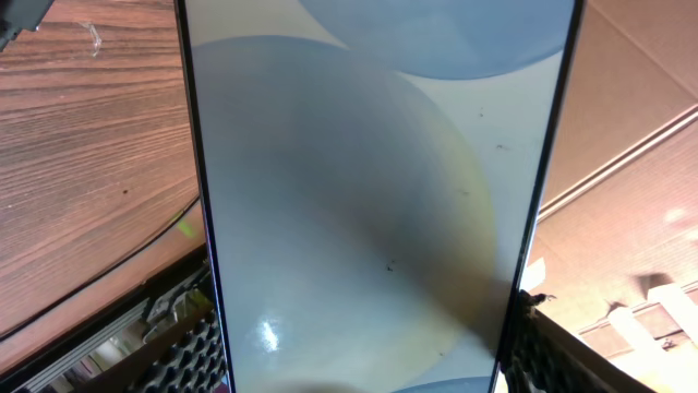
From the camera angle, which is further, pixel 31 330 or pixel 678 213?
pixel 678 213

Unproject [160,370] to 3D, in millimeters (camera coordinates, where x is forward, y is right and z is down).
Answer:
(63, -34, 31)

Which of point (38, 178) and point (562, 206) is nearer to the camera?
point (38, 178)

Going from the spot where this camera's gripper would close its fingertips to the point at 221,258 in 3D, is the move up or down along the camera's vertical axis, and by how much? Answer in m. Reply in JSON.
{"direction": "up", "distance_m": 0.020}

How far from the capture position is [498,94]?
0.224 feet

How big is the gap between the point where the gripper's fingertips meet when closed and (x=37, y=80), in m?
0.158

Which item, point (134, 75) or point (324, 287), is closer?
point (324, 287)

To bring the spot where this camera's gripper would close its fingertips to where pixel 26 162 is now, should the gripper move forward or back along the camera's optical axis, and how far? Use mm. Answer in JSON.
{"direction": "forward", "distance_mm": 74}

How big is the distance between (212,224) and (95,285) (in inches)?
13.19

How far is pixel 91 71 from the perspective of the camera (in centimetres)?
15.9

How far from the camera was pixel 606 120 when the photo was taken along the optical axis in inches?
27.50

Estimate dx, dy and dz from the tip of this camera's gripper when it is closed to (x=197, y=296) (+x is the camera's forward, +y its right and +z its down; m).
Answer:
(0.403, -0.214, 0.106)

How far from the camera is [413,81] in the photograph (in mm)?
68

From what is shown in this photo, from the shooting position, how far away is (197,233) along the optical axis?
443 millimetres

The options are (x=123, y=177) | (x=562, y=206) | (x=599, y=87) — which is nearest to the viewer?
(x=123, y=177)

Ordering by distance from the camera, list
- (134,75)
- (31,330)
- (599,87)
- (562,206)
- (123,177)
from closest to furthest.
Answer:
1. (134,75)
2. (123,177)
3. (31,330)
4. (599,87)
5. (562,206)

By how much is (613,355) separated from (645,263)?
279 mm

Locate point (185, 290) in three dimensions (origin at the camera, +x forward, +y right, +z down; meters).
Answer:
(0.474, -0.220, 0.126)

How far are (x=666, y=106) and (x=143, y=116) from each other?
2.769 feet

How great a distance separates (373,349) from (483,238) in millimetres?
40

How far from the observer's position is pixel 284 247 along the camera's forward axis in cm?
8.0

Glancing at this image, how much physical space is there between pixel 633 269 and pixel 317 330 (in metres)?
0.959

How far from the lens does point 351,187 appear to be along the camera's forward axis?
0.075 meters

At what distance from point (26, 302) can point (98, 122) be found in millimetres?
180

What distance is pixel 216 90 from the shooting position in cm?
6.8

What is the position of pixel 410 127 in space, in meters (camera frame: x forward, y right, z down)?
(0.071, 0.012, -0.014)

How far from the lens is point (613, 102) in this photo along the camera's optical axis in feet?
2.238
